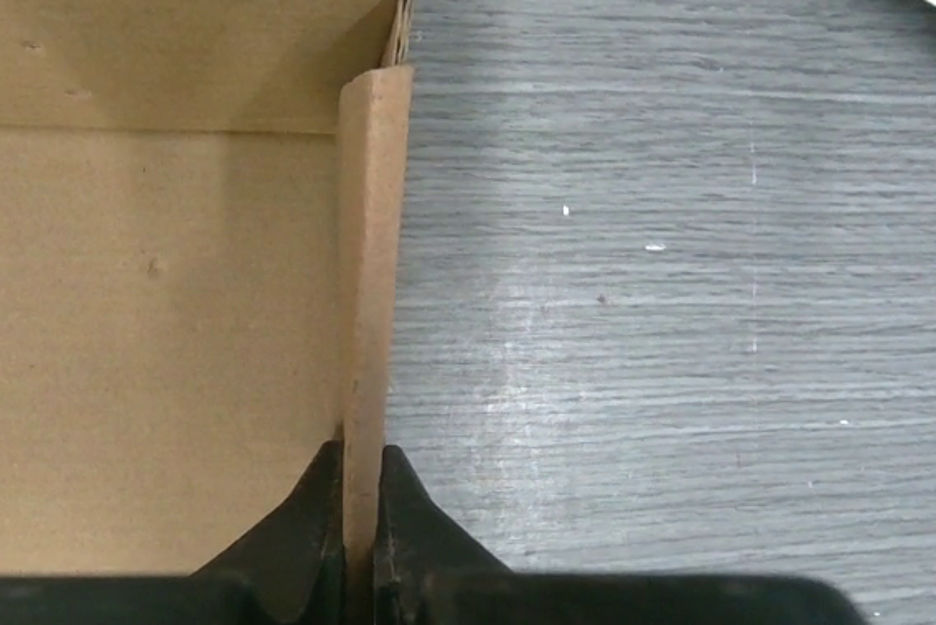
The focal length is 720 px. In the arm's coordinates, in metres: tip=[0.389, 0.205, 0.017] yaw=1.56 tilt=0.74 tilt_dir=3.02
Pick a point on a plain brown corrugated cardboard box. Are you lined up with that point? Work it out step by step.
Plain brown corrugated cardboard box: at (45, 172)
Spot straight below the gripper: (357, 456)
Gap right in the image ≈ -0.061 m
Gap up in the image ≈ 0.058 m
Image right, in the arm's axes = (cos(yaw), sin(yaw)) = (cos(1.56), sin(1.56)) = (0.011, 1.000)
Image up, in the arm's axes = (-sin(yaw), cos(yaw)) = (-1.000, 0.011)
Move = gap right · image right + gap up · image up = -0.061 · (0.011, 1.000) + 0.058 · (-1.000, 0.011) = (-0.059, -0.060) m
Target = tip + move = (0.389, 0.205) + (-0.059, -0.060) = (0.330, 0.145) m
Length of the move = √((-0.059)² + (-0.060)²) = 0.084 m
Lined up (within 0.02 m)? 0.084 ≥ 0.02, so no
